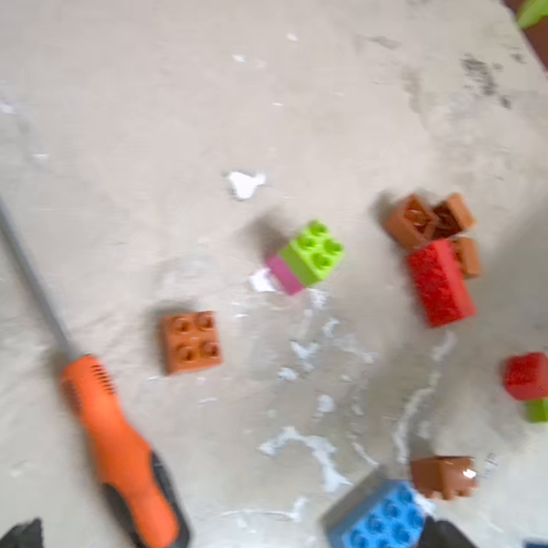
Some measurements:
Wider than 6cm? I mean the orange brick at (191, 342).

no

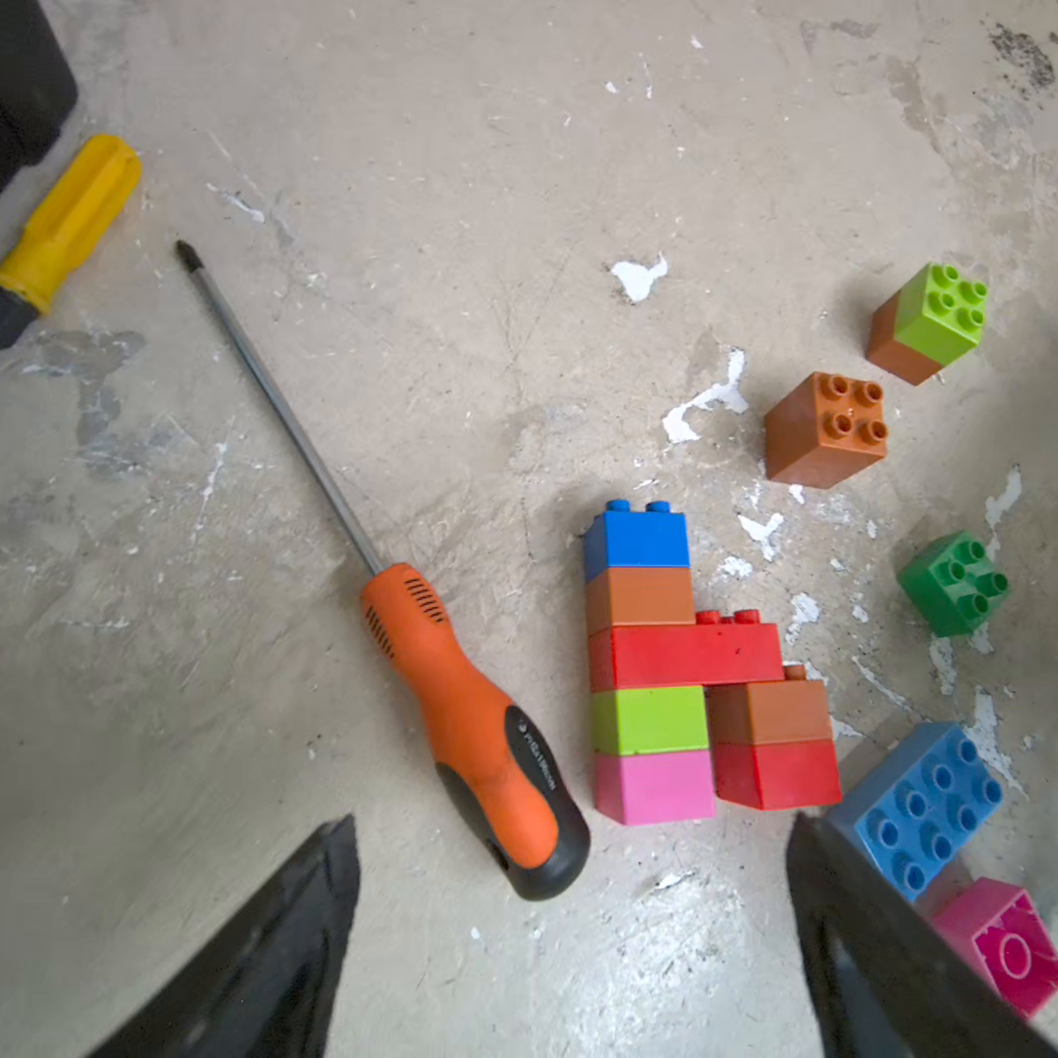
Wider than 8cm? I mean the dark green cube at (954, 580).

no

